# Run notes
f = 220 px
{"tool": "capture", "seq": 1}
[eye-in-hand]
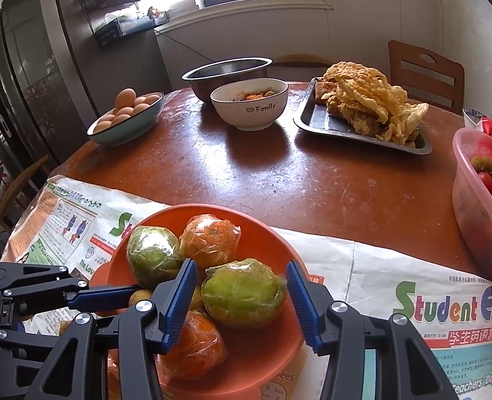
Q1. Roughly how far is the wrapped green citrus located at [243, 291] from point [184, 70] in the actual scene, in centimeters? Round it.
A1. 123 centimeters

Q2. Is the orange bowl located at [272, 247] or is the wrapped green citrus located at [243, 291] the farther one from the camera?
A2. the orange bowl

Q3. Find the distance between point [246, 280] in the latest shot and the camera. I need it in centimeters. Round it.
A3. 11 centimeters

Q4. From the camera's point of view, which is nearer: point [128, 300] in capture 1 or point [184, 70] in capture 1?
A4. point [128, 300] in capture 1

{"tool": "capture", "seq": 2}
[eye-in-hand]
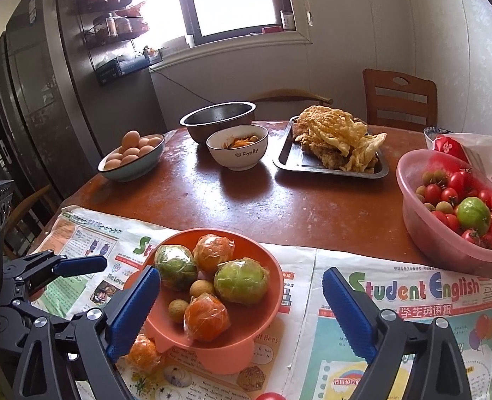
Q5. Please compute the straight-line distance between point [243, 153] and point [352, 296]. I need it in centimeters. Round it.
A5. 30 centimeters

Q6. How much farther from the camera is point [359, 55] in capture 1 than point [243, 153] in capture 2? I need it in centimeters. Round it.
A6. 42 centimeters

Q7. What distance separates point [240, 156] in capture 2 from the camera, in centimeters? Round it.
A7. 35 centimeters

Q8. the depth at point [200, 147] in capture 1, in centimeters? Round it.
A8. 30 centimeters

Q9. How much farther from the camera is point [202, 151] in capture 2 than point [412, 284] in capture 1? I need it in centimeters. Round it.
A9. 38 centimeters

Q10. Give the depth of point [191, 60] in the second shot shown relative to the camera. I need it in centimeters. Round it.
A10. 99 centimeters

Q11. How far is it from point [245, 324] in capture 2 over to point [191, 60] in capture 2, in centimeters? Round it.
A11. 124 centimeters

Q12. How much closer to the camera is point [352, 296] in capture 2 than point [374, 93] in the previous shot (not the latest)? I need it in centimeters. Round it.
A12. 15 centimeters

